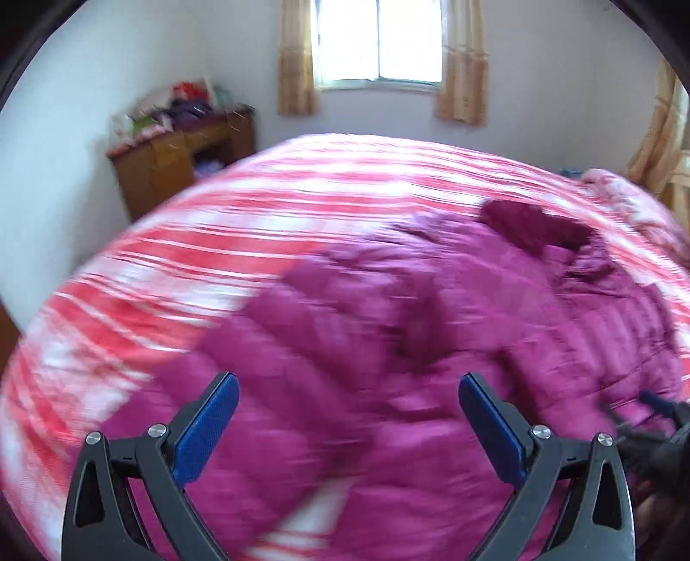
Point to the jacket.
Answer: column 453, row 327
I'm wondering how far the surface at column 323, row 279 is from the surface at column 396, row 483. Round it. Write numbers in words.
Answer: Seventeen centimetres.
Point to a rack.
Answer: Rack not found.
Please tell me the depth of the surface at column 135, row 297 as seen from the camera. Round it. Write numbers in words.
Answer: Twenty-five centimetres.
